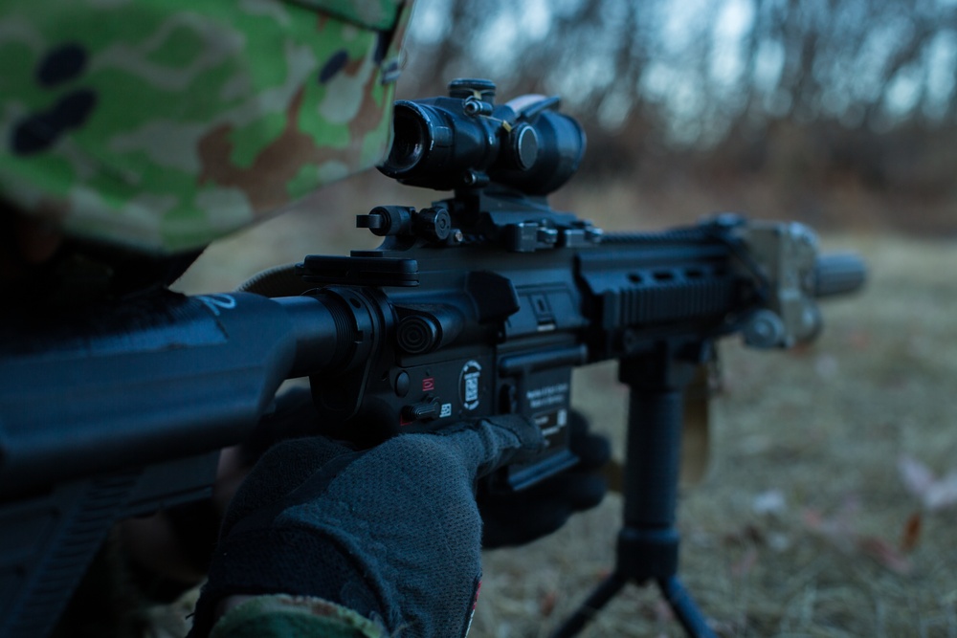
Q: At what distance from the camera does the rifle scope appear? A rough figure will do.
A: Approximately 71 cm.
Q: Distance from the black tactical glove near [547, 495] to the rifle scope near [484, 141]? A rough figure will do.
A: Approximately 23 cm.
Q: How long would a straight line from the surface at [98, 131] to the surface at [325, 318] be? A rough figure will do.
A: Approximately 15 cm.
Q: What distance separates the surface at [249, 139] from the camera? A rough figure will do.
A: Approximately 53 cm.
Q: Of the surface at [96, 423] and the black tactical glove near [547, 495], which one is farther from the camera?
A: The black tactical glove near [547, 495].
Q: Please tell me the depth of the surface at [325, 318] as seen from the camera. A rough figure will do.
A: Approximately 61 cm.
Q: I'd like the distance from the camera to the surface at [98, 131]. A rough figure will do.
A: Approximately 50 cm.
